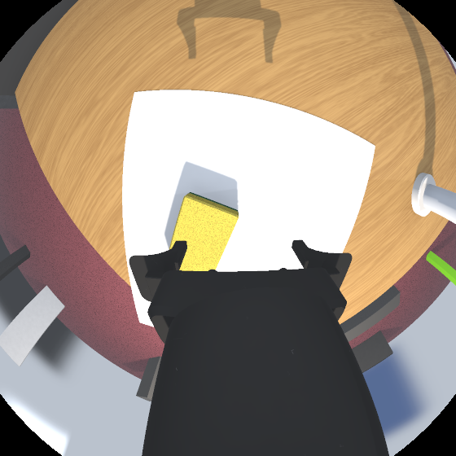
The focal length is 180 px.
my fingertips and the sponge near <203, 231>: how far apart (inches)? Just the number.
4.0
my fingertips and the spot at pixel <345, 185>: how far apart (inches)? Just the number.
7.8
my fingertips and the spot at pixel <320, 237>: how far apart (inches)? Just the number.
7.0
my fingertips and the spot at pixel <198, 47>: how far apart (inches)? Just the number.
10.5
